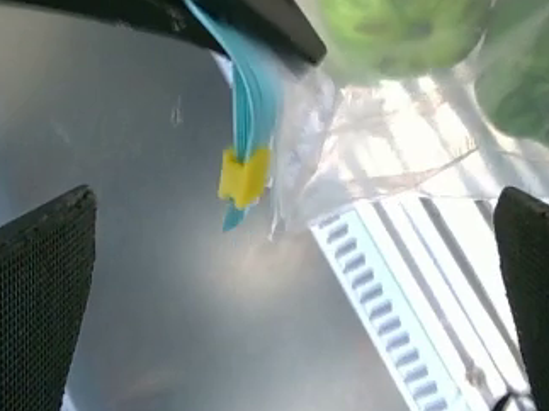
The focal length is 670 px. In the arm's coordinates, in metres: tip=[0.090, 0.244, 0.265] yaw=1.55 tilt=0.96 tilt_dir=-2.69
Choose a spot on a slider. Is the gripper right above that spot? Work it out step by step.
Slider: at (245, 174)
Where the gripper would land: (543, 128)
Offset right in the picture ≈ -0.024 m
Offset up in the picture ≈ 0.003 m
Picture right, in the arm's axes = (cos(yaw), sin(yaw)) = (cos(1.55), sin(1.55)) = (0.021, 1.000)
Picture up, in the arm's axes = (-sin(yaw), cos(yaw)) = (-1.000, 0.021)
Move = offset right × picture right + offset up × picture up = -0.024 × (0.021, 1.000) + 0.003 × (-1.000, 0.021) = (-0.004, -0.024) m
Goal = tip + move = (0.090, 0.244) + (-0.004, -0.024) = (0.086, 0.220) m
Length of the move = √((-0.004)² + (-0.024)²) = 0.024 m
Lined up (within 0.02 m)? 0.024 ≥ 0.02, so no
